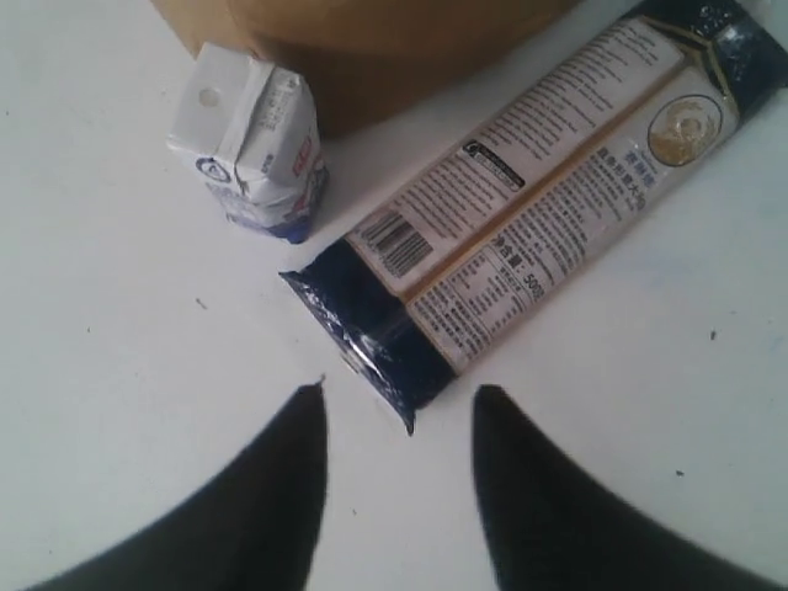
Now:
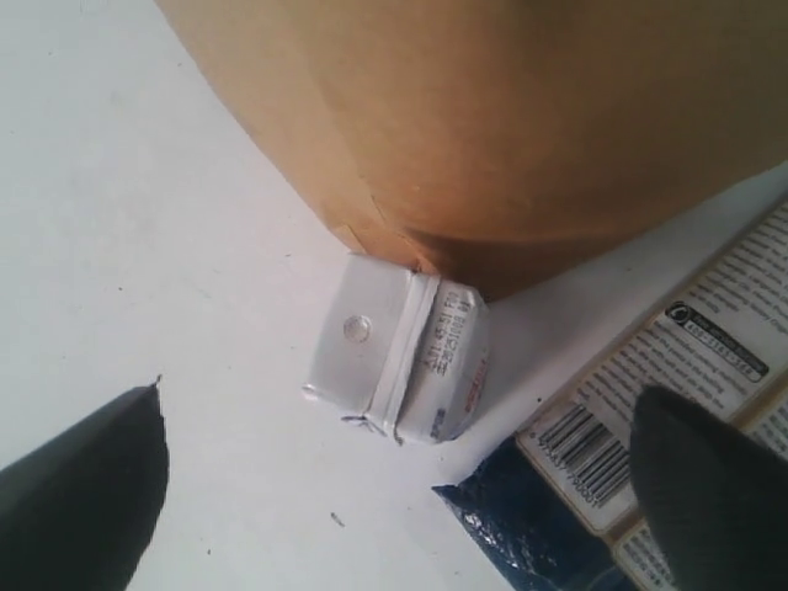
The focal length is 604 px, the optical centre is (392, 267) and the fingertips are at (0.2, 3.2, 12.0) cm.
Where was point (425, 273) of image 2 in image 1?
[263, 61]
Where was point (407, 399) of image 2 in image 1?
[245, 145]
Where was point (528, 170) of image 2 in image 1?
out of view
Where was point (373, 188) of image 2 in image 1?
out of view
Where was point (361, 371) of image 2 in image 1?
[211, 127]
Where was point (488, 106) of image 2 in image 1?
out of view
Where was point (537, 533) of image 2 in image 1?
[353, 298]
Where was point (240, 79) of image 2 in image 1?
out of view
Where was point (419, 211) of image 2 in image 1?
[257, 5]
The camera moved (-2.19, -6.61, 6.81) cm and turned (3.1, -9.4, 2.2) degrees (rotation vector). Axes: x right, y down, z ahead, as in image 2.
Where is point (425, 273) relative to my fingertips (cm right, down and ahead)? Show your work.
In image 1: (263, 61)
Lens distortion: small
Corrected for the turn = (263, 61) rotated by (-3.1, 9.4, -2.2) degrees = (358, 104)
Parallax in y = 104 - 273 = -169 px
Pixels from centre = 104 - 267 = -163 px
Depth = (focal length · move down - pixels from centre · move ahead) / parallax = (604 · (-6.61) - (-163) · 6.81) / (-169) = (-3992.44 - (-1110.03)) / (-169) = -2882.41 / (-169) = 17.1 cm
Right of the camera = (x - centre x) · depth / focal length = (425 - 392) · 17.1 / 604 = 0.9 cm
Down from the camera = (y - centre y) · depth / focal length = (273 - 267) · 17.1 / 604 = 0.2 cm
From the fingertips = (right, down, depth) - fingertips = (0.9, 0.2, 17.1) - (0.2, 3.2, 12.0) = (0.7, -3.0, 5.1) cm
Would the fingertips close on that exact spot? no
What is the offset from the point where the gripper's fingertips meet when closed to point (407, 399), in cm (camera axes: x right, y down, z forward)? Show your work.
In image 1: (245, 145)
Lens distortion: small
Corrected for the turn = (245, 145) rotated by (-3.1, 9.4, -2.2) degrees = (344, 185)
Parallax in y = 185 - 399 = -214 px
Pixels from centre = 185 - 267 = -82 px
Depth = (focal length · move down - pixels from centre · move ahead) / parallax = (604 · (-6.61) - (-82) · 6.81) / (-214) = (-3992.44 - (-558.42)) / (-214) = -3434.02 / (-214) = 16.0 cm
Right of the camera = (x - centre x) · depth / focal length = (407 - 392) · 16.0 / 604 = 0.4 cm
Down from the camera = (y - centre y) · depth / focal length = (399 - 267) · 16.0 / 604 = 3.5 cm
From the fingertips = (right, down, depth) - fingertips = (0.4, 3.5, 16.0) - (0.2, 3.2, 12.0) = (0.2, 0.3, 4.0) cm
Would the fingertips close on that exact spot? no
